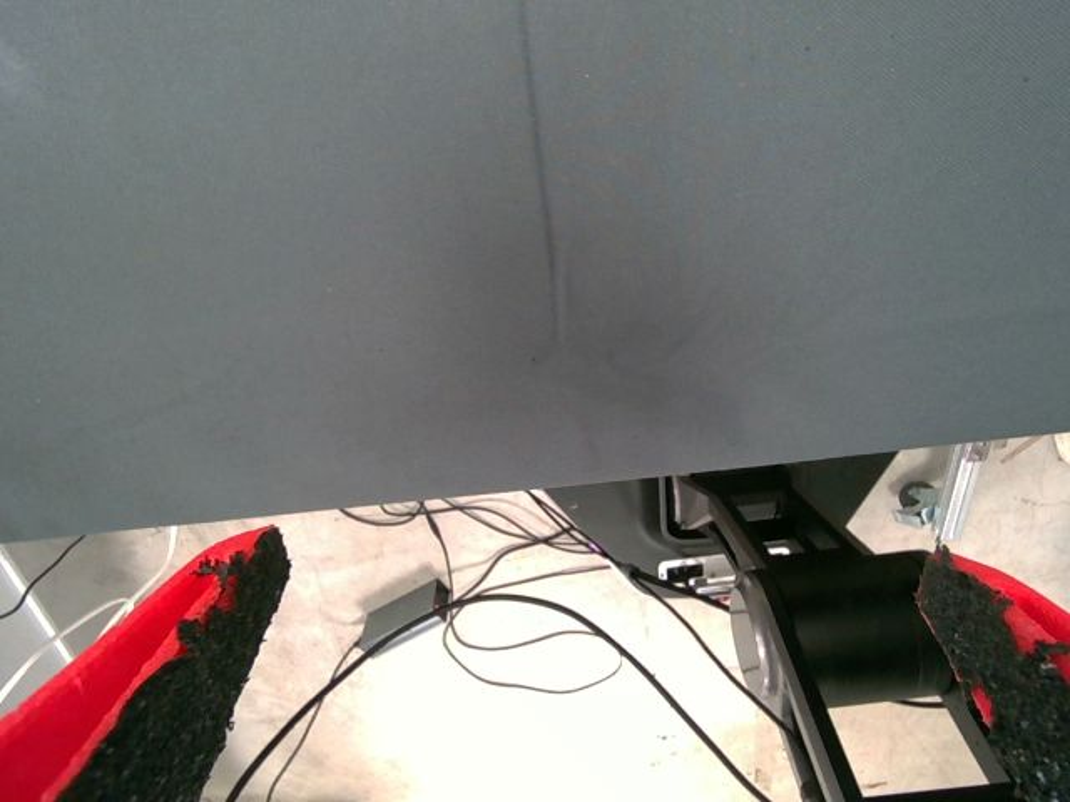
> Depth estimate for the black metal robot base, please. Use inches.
21.4 inches
